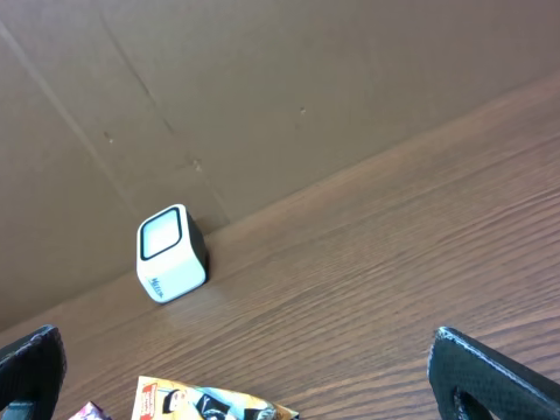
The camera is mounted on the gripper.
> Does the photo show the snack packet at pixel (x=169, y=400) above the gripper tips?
No.
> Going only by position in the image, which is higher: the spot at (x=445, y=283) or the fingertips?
In the image, the spot at (x=445, y=283) appears higher than the fingertips.
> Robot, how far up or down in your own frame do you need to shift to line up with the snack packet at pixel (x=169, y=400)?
That's 17.8 cm down, gripper frame.
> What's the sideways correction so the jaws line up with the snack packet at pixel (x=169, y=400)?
Should be 5.7 cm left.
